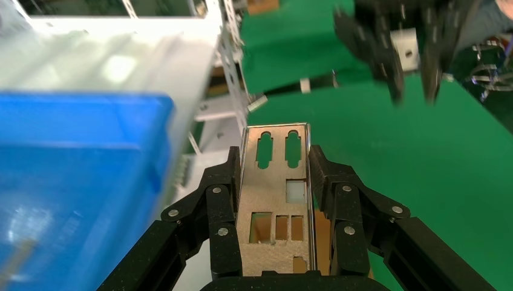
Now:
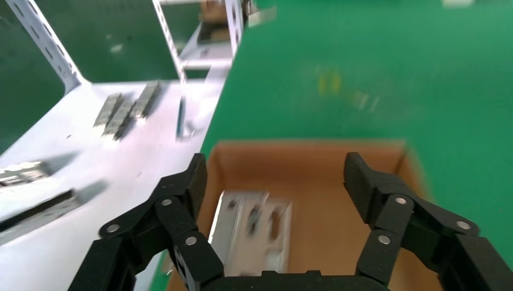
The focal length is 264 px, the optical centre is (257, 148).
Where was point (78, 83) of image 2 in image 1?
hidden
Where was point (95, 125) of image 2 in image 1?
hidden
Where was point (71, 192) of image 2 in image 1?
hidden
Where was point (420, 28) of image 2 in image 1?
[367, 108]
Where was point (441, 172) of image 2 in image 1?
hidden
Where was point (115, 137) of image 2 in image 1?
hidden
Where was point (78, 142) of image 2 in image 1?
hidden
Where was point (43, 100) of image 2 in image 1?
hidden
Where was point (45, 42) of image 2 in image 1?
hidden
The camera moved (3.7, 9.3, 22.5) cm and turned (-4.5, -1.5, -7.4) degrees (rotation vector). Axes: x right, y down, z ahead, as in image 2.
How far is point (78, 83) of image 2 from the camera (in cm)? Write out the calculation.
Same point in image 1: hidden, so can't triangulate
Depth by eye: about 72.0 cm
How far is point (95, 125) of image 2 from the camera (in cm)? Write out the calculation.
Same point in image 1: hidden, so can't triangulate
Depth by eye: about 55.8 cm
